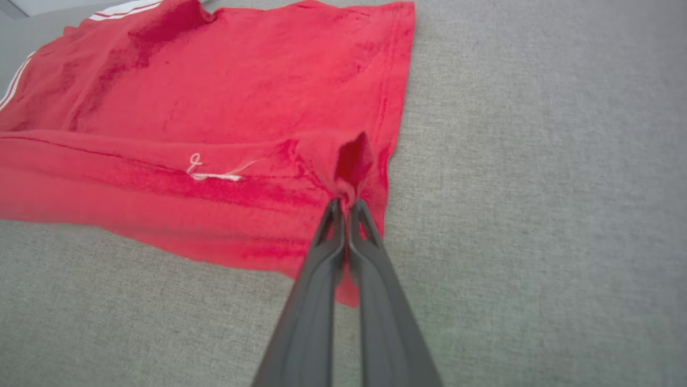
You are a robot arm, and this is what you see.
Is the spot at pixel (443, 316) more in the foreground than the spot at pixel (281, 55)? Format: JSON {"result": true}
Tell me the distance between the spot at pixel (78, 298) and the spot at pixel (281, 55). Measure in centimeters. Format: JSON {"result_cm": 22.9}
What's the range from the camera to the spot at pixel (78, 298)? Measure in centimeters. Format: JSON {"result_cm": 16.3}
So which is further, the spot at pixel (61, 22) or the spot at pixel (240, 37)? Format: JSON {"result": "spot at pixel (61, 22)"}
How far is the spot at pixel (117, 241) located from the spot at pixel (61, 22)? Measure in centimeters. Format: JSON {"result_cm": 42.3}
